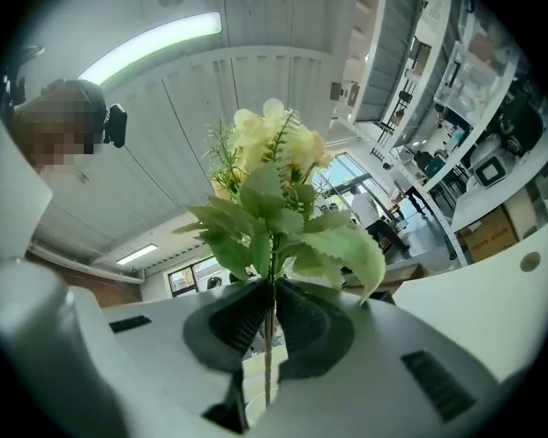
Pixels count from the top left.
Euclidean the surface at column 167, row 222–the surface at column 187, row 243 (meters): 1.51
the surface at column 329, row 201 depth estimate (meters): 4.57
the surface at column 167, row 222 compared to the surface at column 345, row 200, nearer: surface at column 167, row 222
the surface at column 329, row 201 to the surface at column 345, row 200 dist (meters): 0.63
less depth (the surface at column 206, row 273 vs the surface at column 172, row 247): surface at column 172, row 247
